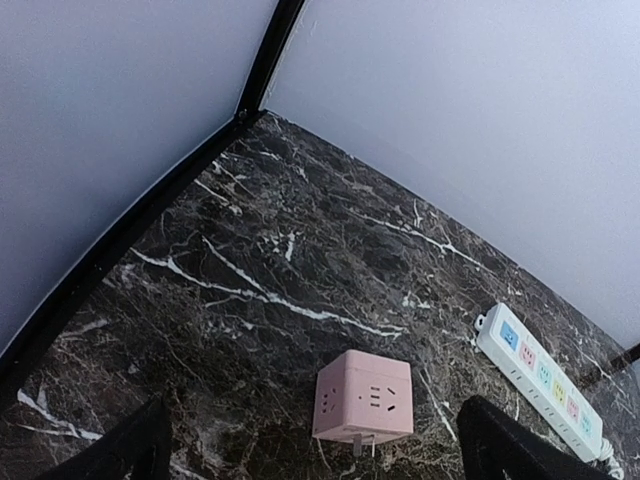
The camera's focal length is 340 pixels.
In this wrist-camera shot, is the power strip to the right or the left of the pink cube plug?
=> right
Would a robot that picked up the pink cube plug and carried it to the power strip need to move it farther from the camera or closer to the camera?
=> farther
